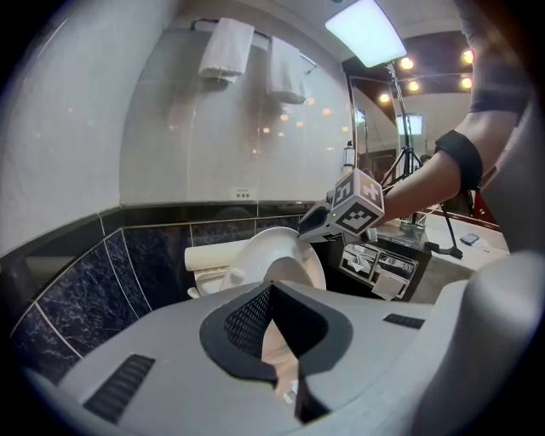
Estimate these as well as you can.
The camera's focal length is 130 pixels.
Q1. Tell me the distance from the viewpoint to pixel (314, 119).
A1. around 53.8cm

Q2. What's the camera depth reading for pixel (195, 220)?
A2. around 38.3cm

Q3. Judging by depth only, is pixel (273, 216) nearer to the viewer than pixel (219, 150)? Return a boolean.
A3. false

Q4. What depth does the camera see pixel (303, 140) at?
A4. around 52.8cm

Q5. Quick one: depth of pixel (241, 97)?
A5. around 35.7cm

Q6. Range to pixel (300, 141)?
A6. around 52.1cm

